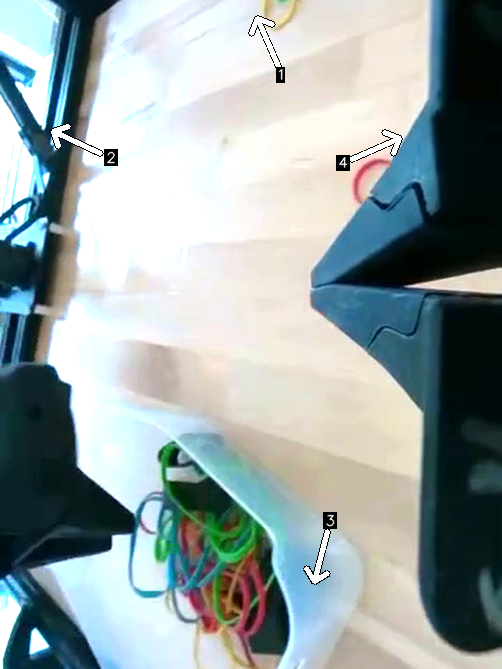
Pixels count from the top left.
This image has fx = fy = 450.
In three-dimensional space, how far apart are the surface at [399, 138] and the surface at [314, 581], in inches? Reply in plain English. The real-world distance between the surface at [399, 138] and the surface at [314, 581] is approximately 10.1 inches.
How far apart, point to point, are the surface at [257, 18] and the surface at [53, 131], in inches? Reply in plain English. distance from the surface at [257, 18] to the surface at [53, 131] is roughly 13.6 inches
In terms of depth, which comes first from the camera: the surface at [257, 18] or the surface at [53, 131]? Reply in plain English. The surface at [257, 18] and the surface at [53, 131] differ in depth, and the closer of them is the surface at [257, 18].
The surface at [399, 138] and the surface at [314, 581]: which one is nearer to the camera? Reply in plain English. Comparing the surface at [399, 138] and the surface at [314, 581], the smaller distance from the camera belongs to the surface at [314, 581].
